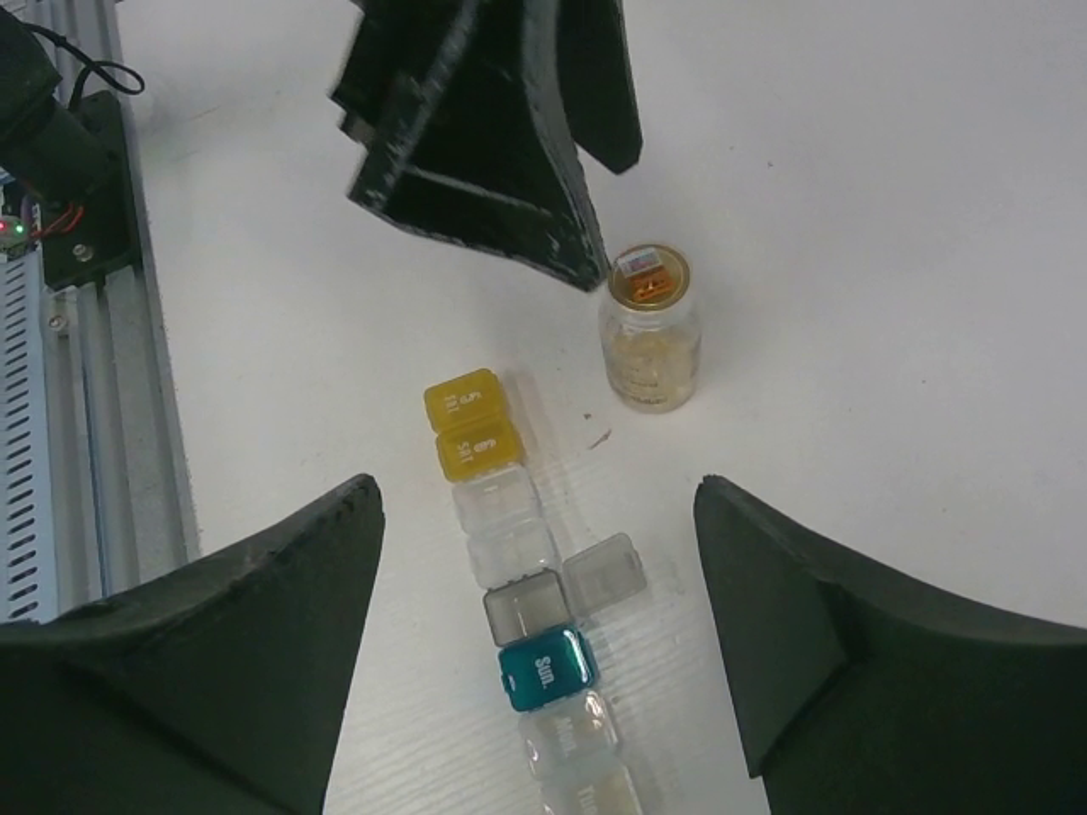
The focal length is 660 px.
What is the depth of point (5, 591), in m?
0.385
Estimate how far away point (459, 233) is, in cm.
20.9
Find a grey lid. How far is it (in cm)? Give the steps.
Position in the image: (602, 576)
Edge pixels: (588, 548), (615, 601)
Size in pixels = sqrt((615 - 588)^2 + (601 - 548)^2) = 59 px
Real size: about 2.7 cm
Distance from the camera = focal length * real size / size in pixels = 660 * 2.7 / 59 = 30.2 cm
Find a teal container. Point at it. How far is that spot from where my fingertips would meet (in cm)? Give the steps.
Where the fingertips would meet: pixel (539, 490), depth: about 14.9 cm
Teal container: pixel (549, 666), depth: about 29.7 cm
Forward = object depth - fingertip depth = 29.7 - 14.9 = 14.8 cm
Right of the fingertips: about 0.3 cm
Down from the fingertips: about 9.7 cm
Straight-line distance = sqrt(forward^2 + right^2 + down^2) = sqrt(14.8^2 + 0.3^2 + 9.7^2) = 17.7 cm
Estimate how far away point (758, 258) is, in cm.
39.5
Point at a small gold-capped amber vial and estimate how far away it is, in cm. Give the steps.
Position in the image: (473, 398)
Edge pixels: (426, 411), (501, 388)
Size in pixels = sqrt((501 - 426)^2 + (411 - 388)^2) = 78 px
Real size: about 4.2 cm
Distance from the camera = focal length * real size / size in pixels = 660 * 4.2 / 78 = 35.5 cm
